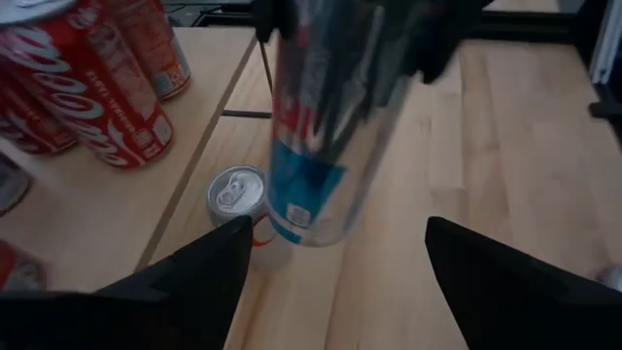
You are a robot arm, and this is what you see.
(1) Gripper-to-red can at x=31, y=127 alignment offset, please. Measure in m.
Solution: left 0.235 m / up 0.008 m
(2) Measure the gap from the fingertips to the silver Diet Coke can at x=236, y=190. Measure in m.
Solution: 0.178 m
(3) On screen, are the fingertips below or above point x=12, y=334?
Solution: above
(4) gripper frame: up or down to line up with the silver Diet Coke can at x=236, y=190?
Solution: down
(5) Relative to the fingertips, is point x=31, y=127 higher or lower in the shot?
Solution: higher
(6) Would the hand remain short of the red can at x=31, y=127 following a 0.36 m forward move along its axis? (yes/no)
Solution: no
